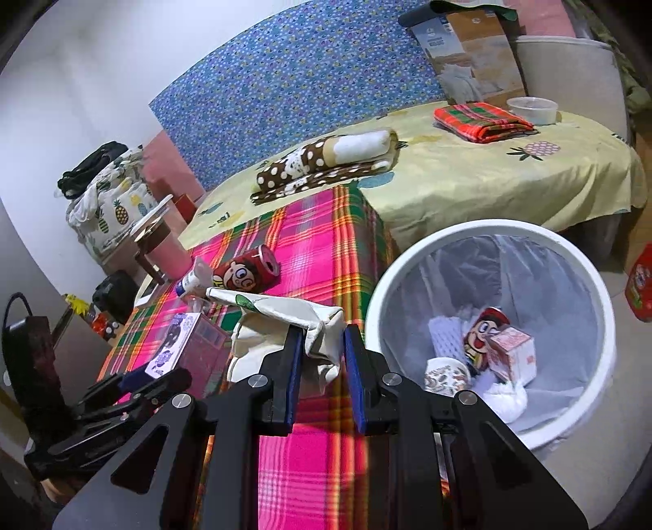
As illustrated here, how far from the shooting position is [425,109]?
1.012 metres

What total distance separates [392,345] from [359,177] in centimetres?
55.4

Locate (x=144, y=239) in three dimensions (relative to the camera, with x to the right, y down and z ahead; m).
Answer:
(-0.368, -0.066, 0.438)

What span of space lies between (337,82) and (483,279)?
130.0 centimetres

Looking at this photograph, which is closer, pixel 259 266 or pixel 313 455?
pixel 313 455

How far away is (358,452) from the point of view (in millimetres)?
142

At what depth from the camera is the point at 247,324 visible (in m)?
0.141

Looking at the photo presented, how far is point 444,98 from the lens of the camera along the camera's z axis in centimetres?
103.4

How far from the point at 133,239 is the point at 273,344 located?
1286mm

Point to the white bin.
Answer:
[604,326]

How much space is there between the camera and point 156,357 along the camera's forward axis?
0.180m

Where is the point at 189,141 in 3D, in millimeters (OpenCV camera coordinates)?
(-839, -842, 1323)

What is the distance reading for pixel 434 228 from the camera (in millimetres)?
501

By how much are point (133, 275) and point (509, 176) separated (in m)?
1.630

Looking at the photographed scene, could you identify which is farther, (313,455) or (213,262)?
(213,262)

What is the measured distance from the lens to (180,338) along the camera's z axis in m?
0.181

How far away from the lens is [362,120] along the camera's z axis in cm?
120.5

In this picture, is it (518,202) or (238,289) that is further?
(518,202)
